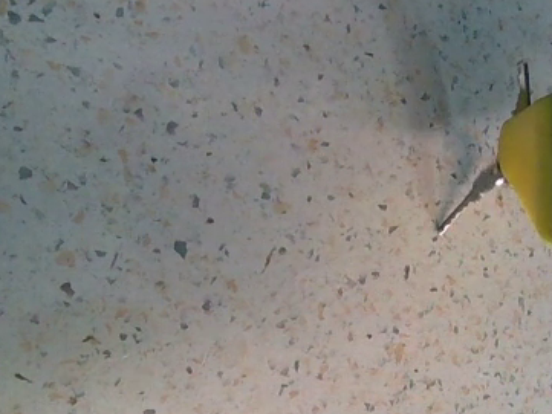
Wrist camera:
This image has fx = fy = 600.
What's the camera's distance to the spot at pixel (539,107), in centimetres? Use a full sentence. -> The z-distance from the camera to the spot at pixel (539,107) is 14 cm.
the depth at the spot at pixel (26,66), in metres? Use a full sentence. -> The spot at pixel (26,66) has a depth from the camera of 0.13 m.
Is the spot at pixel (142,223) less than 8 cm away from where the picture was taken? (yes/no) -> No
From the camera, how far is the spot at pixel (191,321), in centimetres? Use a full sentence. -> The spot at pixel (191,321) lies at roughly 15 cm from the camera.
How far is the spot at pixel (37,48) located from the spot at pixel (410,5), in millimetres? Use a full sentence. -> The 3D distance between the spot at pixel (37,48) and the spot at pixel (410,5) comes to 109 mm.
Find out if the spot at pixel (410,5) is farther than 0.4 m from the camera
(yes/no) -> No
